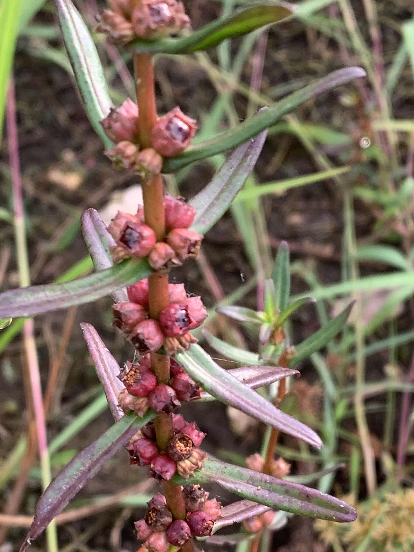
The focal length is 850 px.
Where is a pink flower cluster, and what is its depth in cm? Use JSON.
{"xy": [146, 237], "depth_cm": 8.7}
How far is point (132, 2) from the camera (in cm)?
8.1
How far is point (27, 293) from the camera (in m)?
0.08
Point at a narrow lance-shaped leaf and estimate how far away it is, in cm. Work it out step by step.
Location: (260, 120)
Edges: (163, 171), (360, 68)
Span in pixels = √((360 - 163)² + (171 - 68)²) = 222 px
Actual span ≈ 2.2 cm
Depth = focal length · actual span / span in pixels = 850 · 2.2 / 222 = 8.4 cm
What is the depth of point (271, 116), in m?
0.08
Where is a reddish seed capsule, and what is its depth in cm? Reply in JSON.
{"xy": [173, 133], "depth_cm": 8.3}
